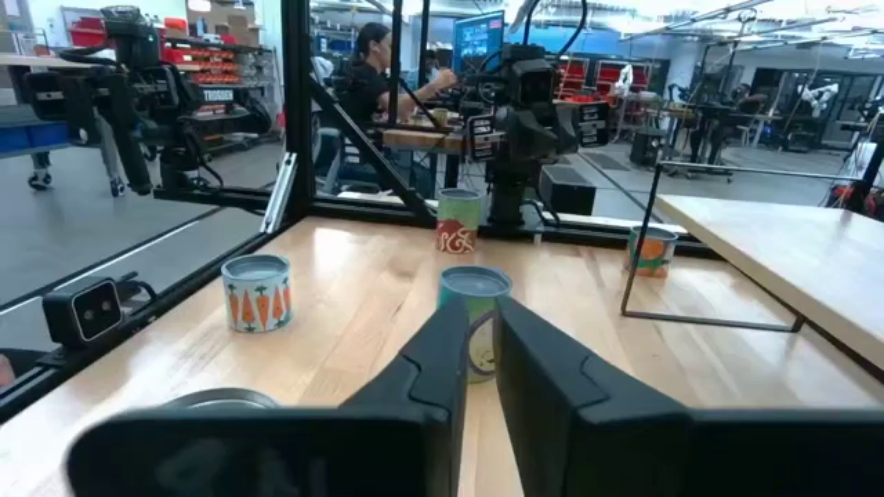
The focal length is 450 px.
How wide is the carrot can at <253, 274>, so I know how far to open the claw? Say it as you would aloud.
Answer:
six centimetres
What's the distance from my viewpoint to the purple-and-green can at <479, 283>? Say it as you would aloud.
Answer:
thirty-nine centimetres
Not the pixel distance, the real one: how far is the carrot can at <253, 274> from the purple-and-green can at <479, 283>? Say it as you would aloud.
Answer:
twenty-two centimetres
Give me the depth of the carrot can at <253, 274>. Say it as you would aloud.
Answer:
forty-four centimetres
